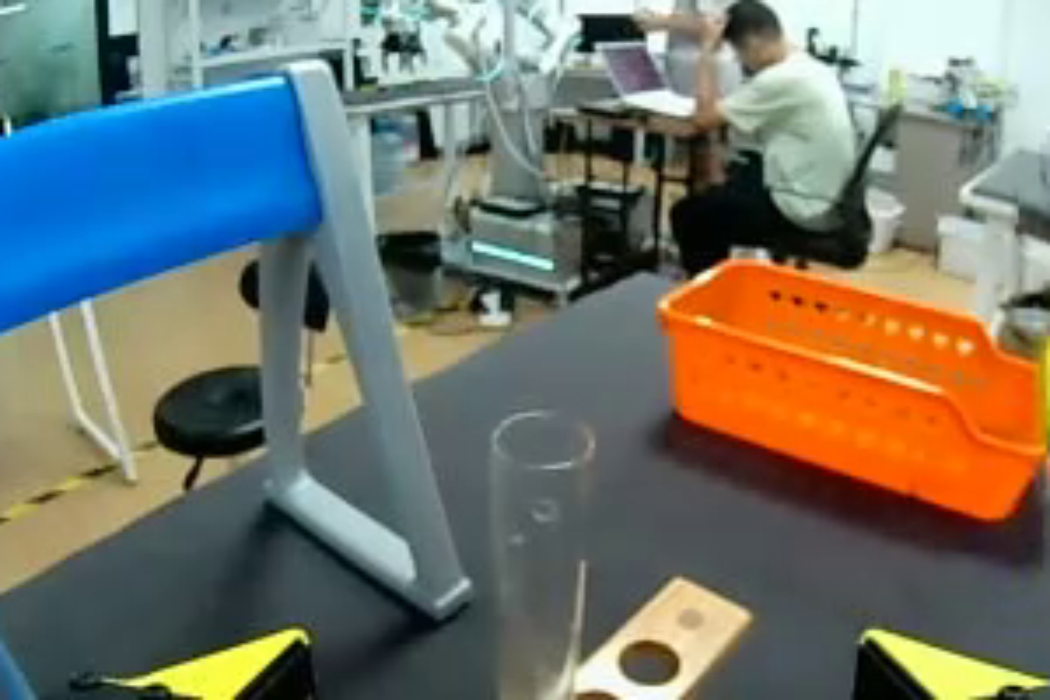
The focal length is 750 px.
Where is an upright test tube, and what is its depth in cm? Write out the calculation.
Pixel: (537, 586)
Endpoints: (495, 607), (582, 607)
Span in the image = 582 − 495 = 87 px
Real span ≈ 1.9 cm
Distance = focal length × real span / span in the image = 750 × 1.9 / 87 = 16.4 cm
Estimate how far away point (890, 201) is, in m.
3.550
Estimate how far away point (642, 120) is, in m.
2.399
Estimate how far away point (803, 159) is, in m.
2.226
